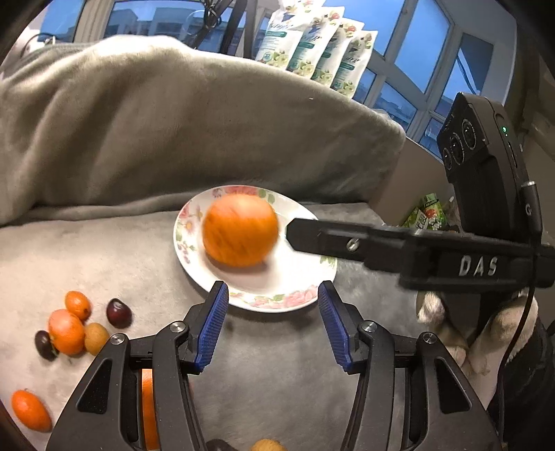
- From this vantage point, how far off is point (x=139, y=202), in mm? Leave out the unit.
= 232
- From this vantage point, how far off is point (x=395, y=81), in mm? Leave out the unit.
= 1037
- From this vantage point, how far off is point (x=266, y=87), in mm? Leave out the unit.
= 201
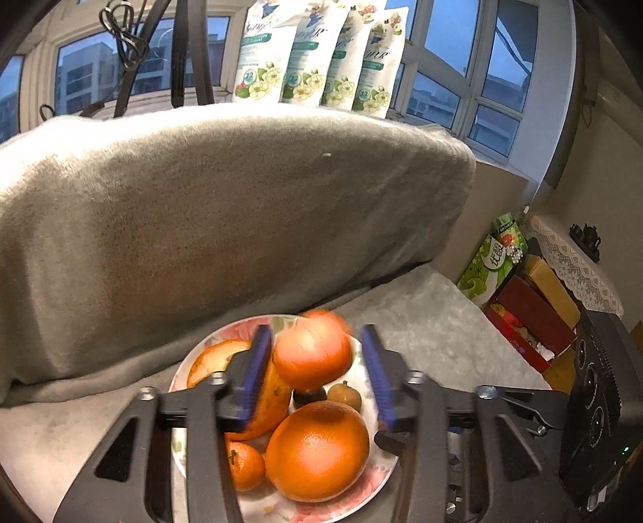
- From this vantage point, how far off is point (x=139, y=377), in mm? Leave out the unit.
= 166
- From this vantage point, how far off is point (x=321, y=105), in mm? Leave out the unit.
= 323
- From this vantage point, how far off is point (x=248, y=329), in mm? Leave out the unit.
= 203
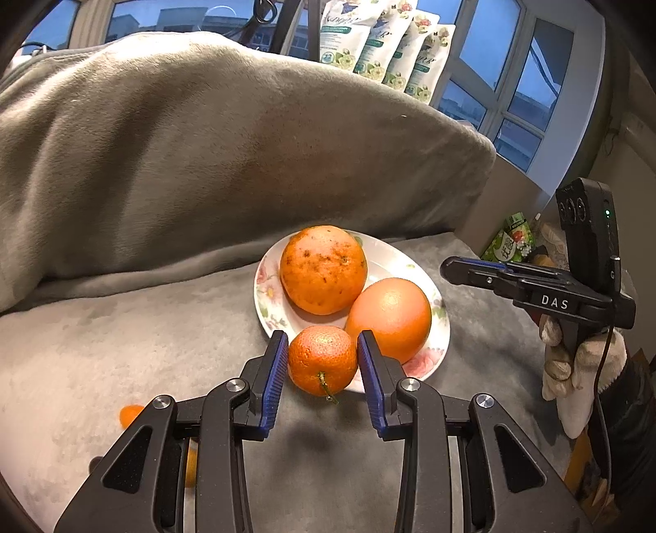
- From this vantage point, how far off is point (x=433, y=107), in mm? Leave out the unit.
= 1077
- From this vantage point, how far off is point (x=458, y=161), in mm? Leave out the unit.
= 301
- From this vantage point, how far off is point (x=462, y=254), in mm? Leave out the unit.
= 373
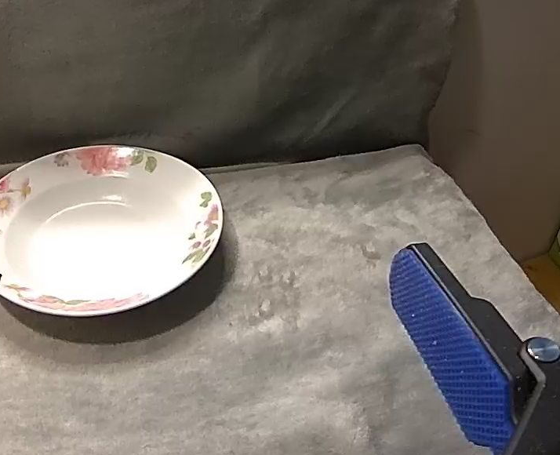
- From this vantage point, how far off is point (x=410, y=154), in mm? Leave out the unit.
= 451
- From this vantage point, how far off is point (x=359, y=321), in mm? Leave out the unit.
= 303
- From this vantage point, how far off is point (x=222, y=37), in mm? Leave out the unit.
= 353
